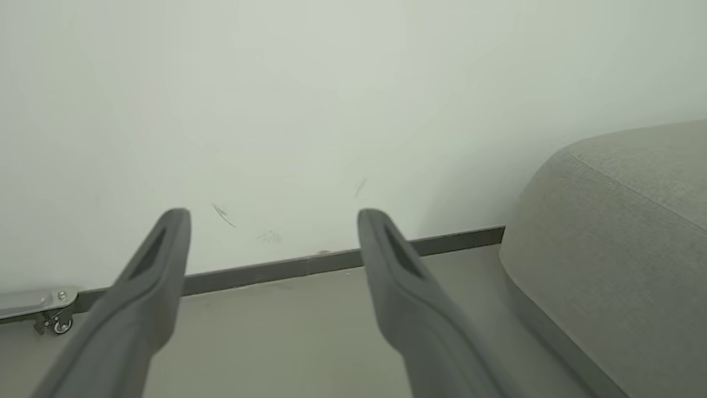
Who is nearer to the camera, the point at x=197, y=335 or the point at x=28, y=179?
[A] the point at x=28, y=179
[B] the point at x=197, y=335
A
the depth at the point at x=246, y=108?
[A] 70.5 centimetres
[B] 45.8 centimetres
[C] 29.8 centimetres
A
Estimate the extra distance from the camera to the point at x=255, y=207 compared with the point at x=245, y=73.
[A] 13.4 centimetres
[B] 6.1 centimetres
A
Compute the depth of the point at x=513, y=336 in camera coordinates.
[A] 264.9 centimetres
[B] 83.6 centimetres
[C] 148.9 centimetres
B
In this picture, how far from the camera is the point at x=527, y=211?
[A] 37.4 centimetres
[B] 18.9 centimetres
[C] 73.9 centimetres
C
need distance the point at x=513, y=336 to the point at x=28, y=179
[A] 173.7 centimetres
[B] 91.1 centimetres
B
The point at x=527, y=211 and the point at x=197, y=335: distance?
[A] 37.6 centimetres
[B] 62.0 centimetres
B
